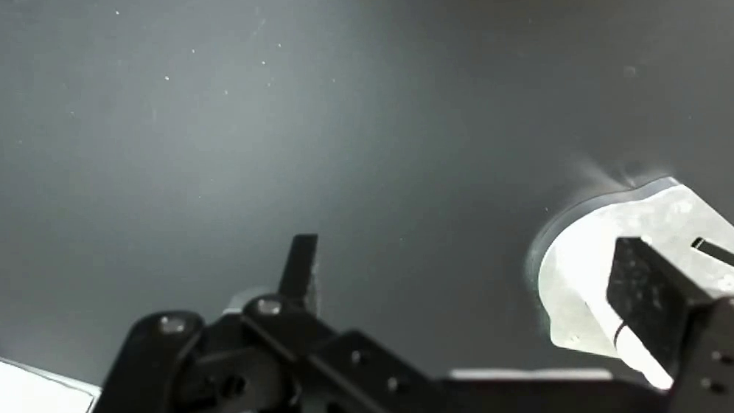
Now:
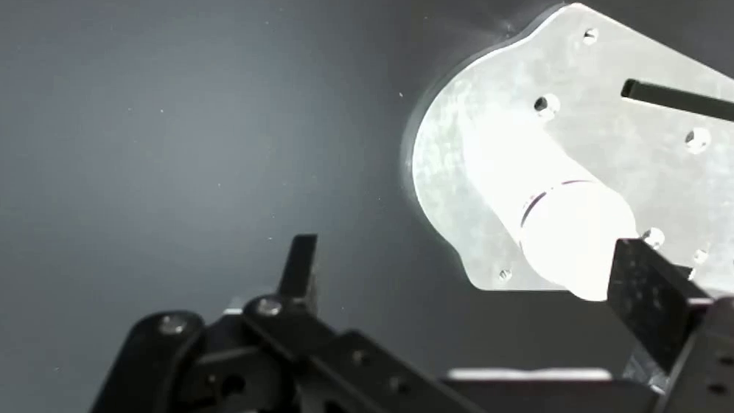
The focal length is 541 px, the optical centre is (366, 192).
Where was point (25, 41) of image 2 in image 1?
[309, 120]
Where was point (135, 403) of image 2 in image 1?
on the gripper
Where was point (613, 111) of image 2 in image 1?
[682, 254]
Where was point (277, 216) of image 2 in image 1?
[431, 267]
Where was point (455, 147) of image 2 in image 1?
[575, 254]
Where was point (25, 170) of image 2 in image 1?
[271, 201]
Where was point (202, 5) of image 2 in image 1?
[438, 125]
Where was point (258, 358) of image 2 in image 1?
on the gripper
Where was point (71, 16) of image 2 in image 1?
[347, 112]
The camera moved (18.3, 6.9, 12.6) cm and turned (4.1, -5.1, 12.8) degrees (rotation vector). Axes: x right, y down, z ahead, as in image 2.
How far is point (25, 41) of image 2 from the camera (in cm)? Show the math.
Same point in image 1: (309, 120)
Lens distortion: small
Without the rotation = (309, 120) rotated by (-4.1, 5.1, -12.8) degrees = (347, 168)
Disparity in x = 347 - 25 = 322 px
Pixels from centre = 347 - 366 = -19 px
Depth = (focal length · move right - pixels from centre · move ahead) / disparity = (541 · 18.3 - (-19) · 12.6) / 322 = (9900.3 - (-239.4)) / 322 = 10139.7 / 322 = 31.5 cm
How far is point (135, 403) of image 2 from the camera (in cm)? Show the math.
Same point in image 1: it moves with the camera, so can't triangulate
Depth by eye ≈ 8.6 cm
